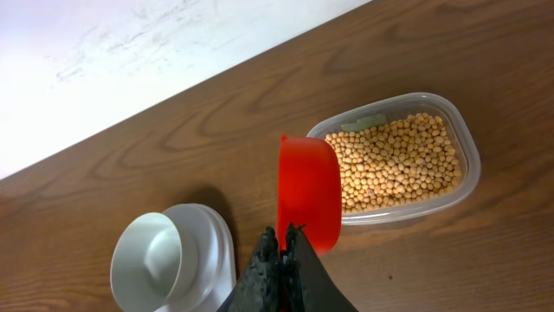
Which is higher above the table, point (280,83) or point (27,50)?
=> point (27,50)
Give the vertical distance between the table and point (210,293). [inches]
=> 1.0 in
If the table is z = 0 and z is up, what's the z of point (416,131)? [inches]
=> 2.0 in
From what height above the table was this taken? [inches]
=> 13.8 in
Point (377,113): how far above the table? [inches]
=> 2.5 in
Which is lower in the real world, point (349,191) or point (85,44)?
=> point (349,191)
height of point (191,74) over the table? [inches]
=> 1.1 in
